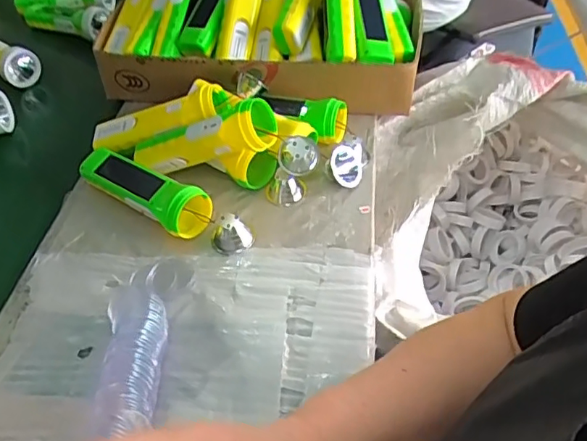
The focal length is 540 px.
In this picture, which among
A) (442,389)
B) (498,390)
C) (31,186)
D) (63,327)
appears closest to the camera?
(498,390)

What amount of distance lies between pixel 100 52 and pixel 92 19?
0.387ft

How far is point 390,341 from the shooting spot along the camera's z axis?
22.10 inches

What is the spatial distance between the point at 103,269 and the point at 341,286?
0.219 meters

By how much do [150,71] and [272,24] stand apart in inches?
5.57

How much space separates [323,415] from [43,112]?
0.556 metres

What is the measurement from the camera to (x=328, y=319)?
466 mm

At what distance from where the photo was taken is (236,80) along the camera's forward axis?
565 millimetres

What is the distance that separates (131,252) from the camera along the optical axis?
0.510 meters

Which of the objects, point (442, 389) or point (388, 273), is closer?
point (442, 389)

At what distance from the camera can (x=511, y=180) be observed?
2.694 feet

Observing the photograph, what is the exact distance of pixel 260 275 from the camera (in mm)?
497

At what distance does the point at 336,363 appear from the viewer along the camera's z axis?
0.442 m

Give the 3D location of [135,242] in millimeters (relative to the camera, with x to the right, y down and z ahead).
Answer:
(-151, 21, 517)

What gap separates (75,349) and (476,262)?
57.5 cm

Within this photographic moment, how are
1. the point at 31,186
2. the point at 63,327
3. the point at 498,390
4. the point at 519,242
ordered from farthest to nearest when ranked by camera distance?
the point at 519,242 > the point at 31,186 > the point at 63,327 > the point at 498,390

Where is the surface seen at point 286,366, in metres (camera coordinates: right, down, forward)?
(-0.006, 0.118, 0.436)

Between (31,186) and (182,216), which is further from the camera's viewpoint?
(31,186)

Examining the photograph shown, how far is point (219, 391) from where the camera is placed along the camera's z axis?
427mm

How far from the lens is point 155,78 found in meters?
0.589

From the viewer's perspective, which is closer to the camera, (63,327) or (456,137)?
(63,327)

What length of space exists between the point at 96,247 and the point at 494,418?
385 millimetres

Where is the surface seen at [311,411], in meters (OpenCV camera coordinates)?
(0.010, 0.108, 0.306)
